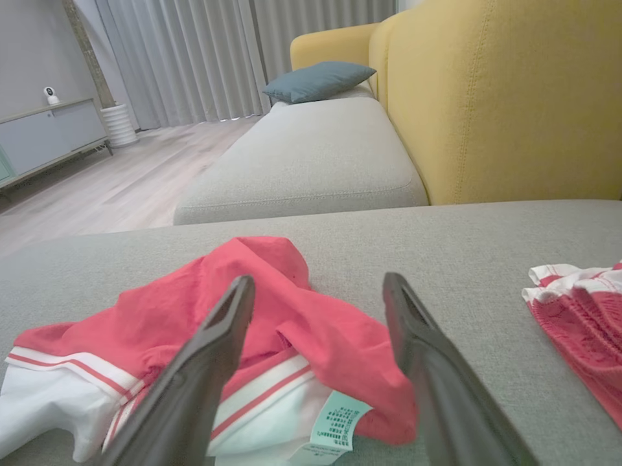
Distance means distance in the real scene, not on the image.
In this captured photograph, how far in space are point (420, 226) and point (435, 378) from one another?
0.359 meters

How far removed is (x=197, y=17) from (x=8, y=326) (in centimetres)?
392.2

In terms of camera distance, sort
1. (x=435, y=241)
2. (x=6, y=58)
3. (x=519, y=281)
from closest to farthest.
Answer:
(x=519, y=281) → (x=435, y=241) → (x=6, y=58)

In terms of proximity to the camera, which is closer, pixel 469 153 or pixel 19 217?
pixel 469 153

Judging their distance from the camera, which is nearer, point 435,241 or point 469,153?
point 435,241

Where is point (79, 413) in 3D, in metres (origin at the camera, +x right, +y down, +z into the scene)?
(-0.154, 0.120, 0.198)

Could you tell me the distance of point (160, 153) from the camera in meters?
2.772

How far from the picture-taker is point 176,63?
3638 mm

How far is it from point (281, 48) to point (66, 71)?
2043 millimetres

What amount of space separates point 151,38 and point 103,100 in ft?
3.084

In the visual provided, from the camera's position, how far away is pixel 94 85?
3.129 meters

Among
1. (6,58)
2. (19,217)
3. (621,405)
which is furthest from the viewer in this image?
(6,58)

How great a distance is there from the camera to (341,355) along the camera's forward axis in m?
0.158

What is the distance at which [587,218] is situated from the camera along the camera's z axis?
1.275 ft

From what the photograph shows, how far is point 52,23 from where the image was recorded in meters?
2.861

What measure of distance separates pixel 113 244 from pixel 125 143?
3.337 m

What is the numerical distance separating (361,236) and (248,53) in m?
3.719

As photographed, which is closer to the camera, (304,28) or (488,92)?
(488,92)

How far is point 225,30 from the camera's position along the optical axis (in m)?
3.430

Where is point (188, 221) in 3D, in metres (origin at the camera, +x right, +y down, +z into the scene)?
(-0.266, -0.025, 0.700)

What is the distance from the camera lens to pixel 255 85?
364.4cm

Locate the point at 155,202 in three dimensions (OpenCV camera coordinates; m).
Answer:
(-0.835, -0.160, 1.735)

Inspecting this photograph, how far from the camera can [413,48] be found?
0.854 metres
